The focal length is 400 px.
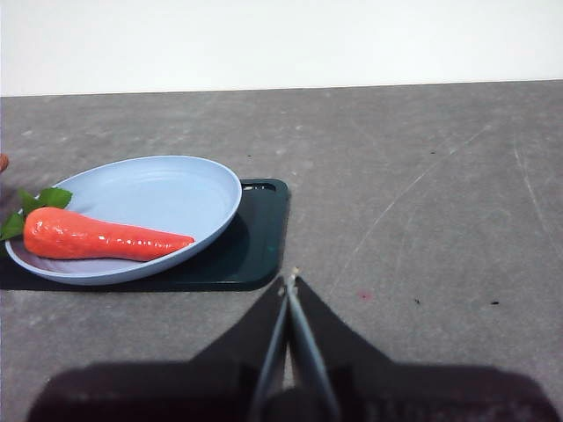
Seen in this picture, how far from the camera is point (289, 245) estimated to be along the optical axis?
34.1 cm

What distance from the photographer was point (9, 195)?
0.448 meters

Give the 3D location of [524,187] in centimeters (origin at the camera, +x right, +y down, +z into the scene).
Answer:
(23.4, -2.2, 39.5)

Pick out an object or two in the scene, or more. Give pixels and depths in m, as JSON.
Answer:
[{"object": "carrot", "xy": [102, 239], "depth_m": 0.307}]

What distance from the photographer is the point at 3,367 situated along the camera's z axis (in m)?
0.253

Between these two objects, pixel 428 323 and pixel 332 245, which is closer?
pixel 428 323

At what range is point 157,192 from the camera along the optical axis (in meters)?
0.413

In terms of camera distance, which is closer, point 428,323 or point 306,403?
point 306,403

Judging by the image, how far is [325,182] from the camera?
1.411 ft

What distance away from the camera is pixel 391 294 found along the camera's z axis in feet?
0.941

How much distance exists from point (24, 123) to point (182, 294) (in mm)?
538

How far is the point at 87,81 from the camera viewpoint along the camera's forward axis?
0.767 m

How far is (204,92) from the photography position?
2.441ft

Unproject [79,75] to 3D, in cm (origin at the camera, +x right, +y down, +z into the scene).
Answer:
(-39.9, -25.8, 76.2)

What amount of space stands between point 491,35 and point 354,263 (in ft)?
1.803

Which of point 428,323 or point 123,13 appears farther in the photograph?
point 123,13

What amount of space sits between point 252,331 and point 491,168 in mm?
417

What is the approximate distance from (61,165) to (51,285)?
0.250m
